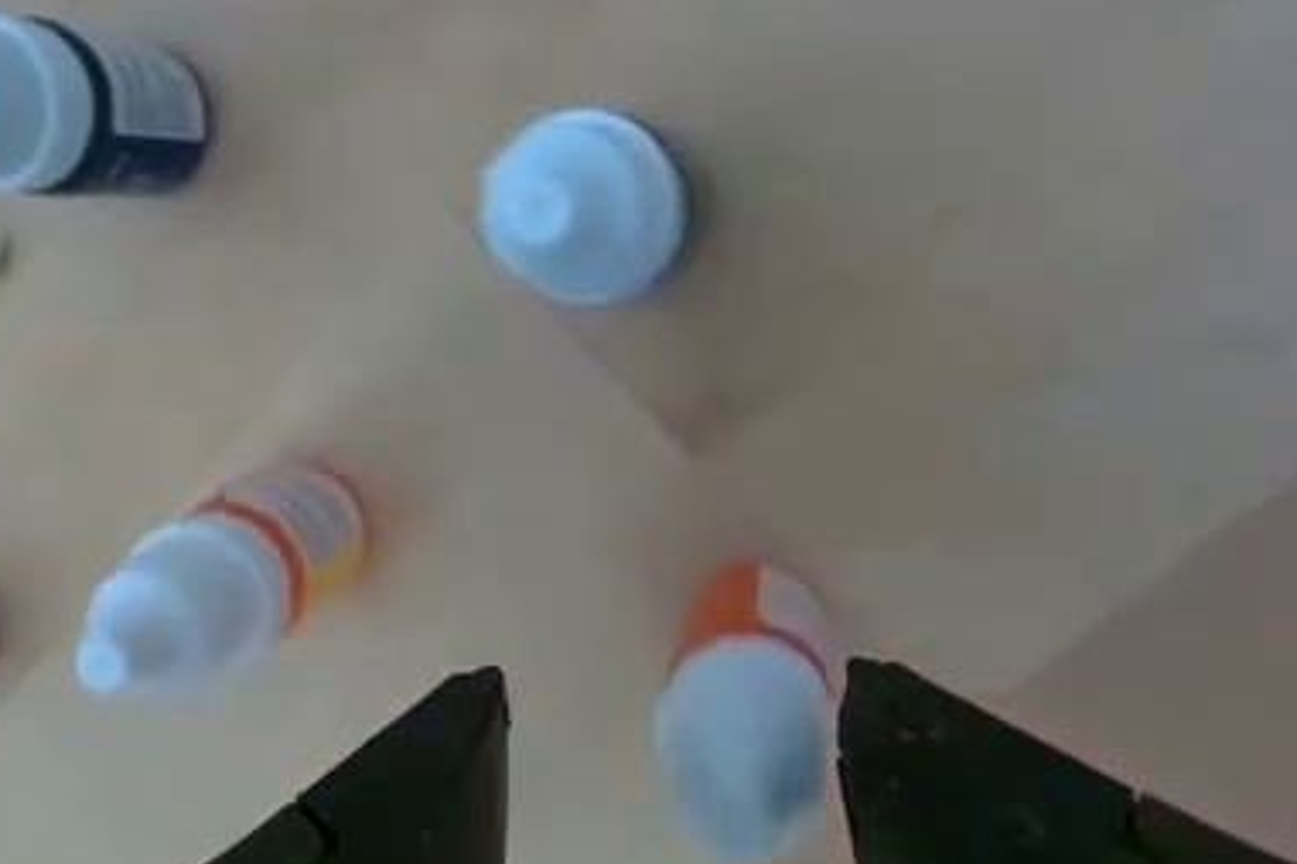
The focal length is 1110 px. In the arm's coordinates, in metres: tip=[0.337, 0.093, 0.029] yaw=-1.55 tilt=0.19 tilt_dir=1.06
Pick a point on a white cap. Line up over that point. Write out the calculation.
White cap: at (581, 206)
Spot straight below the gripper: (669, 668)
Offset right in the picture ~ -0.007 m
Offset up in the picture ~ 0.046 m
Picture right, in the arm's axes = (cos(yaw), sin(yaw)) = (cos(-1.55), sin(-1.55)) = (0.021, -1.000)
Picture up, in the arm's axes = (-sin(yaw), cos(yaw)) = (1.000, 0.021)
Move = offset right * picture right + offset up * picture up = -0.007 * (0.021, -1.000) + 0.046 * (1.000, 0.021) = (0.046, 0.008) m
Goal = tip + move = (0.337, 0.093) + (0.046, 0.008) = (0.383, 0.101) m
Length of the move = sqrt(0.046**2 + 0.008**2) = 0.047 m
Lined up before the move (within 0.02 m)? 0.047 >= 0.02, so no
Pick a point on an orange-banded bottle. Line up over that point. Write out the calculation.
Orange-banded bottle: at (749, 705)
Spot straight below the gripper: (669, 668)
Offset right in the picture ~ 0.008 m
Offset up in the picture ~ -0.001 m
Picture right, in the arm's axes = (cos(yaw), sin(yaw)) = (cos(-1.55), sin(-1.55)) = (0.021, -1.000)
Picture up, in the arm's axes = (-sin(yaw), cos(yaw)) = (1.000, 0.021)
Move = offset right * picture right + offset up * picture up = 0.008 * (0.021, -1.000) + (-0.001) * (1.000, 0.021) = (-0.001, -0.008) m
Goal = tip + move = (0.337, 0.093) + (-0.001, -0.008) = (0.336, 0.085) m
Length of the move = sqrt((-0.001)**2 + (-0.008)**2) = 0.008 m
Lined up before the move (within 0.02 m)? 0.008 < 0.02, so yes
